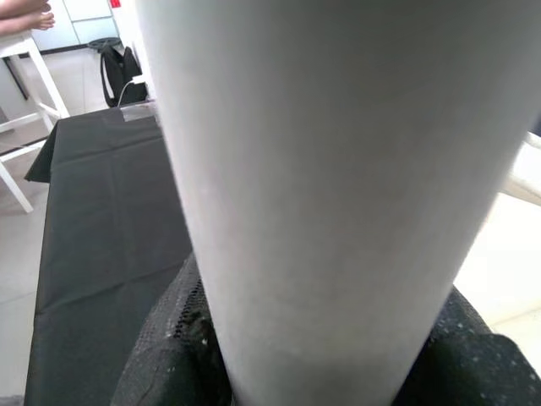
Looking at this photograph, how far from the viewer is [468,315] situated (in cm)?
6.3

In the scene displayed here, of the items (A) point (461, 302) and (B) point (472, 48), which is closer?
(B) point (472, 48)

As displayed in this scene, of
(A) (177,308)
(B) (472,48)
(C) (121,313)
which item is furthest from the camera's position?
(C) (121,313)

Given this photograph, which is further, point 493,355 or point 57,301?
point 57,301

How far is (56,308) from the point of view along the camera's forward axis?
0.37m

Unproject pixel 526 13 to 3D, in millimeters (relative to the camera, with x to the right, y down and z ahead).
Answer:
(29, -21, 40)

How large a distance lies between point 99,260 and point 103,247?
0.02 meters

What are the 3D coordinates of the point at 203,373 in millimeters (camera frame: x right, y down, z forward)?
(-11, 30, 60)

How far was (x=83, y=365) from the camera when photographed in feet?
1.04

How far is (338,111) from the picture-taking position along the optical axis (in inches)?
1.69

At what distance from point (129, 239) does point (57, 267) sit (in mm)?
85

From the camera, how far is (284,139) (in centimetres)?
4.5

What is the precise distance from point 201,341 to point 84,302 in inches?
14.41

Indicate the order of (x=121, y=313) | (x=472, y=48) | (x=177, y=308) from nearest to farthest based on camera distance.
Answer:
(x=472, y=48) < (x=177, y=308) < (x=121, y=313)

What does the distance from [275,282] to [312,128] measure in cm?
2.5

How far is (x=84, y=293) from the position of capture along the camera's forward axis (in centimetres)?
37.7

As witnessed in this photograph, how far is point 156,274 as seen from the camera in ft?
1.27

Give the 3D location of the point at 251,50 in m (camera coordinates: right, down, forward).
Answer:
(-0.002, -0.018, 0.042)

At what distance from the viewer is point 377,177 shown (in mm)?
45

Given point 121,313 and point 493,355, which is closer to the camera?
point 493,355

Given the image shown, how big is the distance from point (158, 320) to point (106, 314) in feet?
1.10

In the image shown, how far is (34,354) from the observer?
333 millimetres
